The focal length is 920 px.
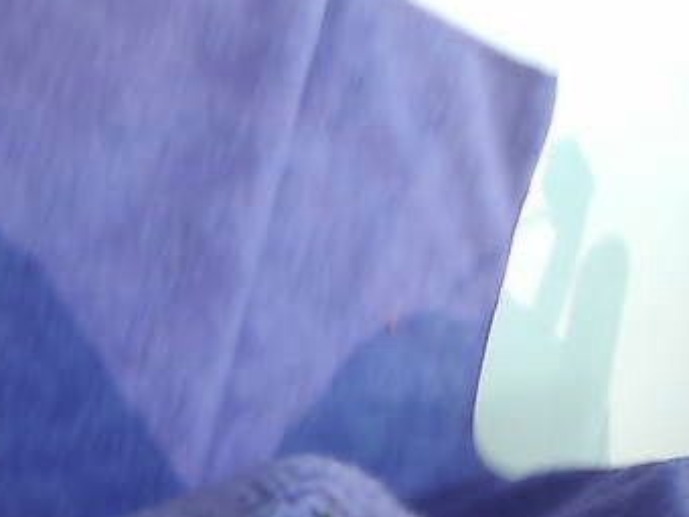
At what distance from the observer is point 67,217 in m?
0.20

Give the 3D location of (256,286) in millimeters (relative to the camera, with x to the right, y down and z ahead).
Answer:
(-24, 8, 258)

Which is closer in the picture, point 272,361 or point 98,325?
point 98,325

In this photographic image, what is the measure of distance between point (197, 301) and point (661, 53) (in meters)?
0.32

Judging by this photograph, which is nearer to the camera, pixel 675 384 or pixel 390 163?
pixel 390 163

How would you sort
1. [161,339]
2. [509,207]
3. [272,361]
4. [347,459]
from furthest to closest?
[509,207] > [347,459] > [272,361] > [161,339]

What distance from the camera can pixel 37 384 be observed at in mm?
208

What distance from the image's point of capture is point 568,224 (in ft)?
1.36

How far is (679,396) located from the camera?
2.013ft

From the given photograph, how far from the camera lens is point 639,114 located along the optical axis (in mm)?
455

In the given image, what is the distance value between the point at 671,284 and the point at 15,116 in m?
0.46

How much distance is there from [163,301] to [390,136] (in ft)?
0.32

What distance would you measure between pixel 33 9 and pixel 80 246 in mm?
53

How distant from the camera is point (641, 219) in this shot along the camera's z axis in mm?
490

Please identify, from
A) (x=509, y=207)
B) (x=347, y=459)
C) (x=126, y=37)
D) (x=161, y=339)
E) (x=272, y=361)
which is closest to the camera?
(x=126, y=37)

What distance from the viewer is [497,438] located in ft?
1.32

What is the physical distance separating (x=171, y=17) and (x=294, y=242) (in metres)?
0.08

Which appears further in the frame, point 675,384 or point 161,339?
point 675,384

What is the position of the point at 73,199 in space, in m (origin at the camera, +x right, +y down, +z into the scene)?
(-0.059, -0.013, 0.202)

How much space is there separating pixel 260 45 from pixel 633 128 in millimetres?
275

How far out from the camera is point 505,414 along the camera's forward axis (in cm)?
40.7

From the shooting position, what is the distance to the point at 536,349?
419 millimetres

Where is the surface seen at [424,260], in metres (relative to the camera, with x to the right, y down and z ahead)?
(0.028, 0.001, 0.324)
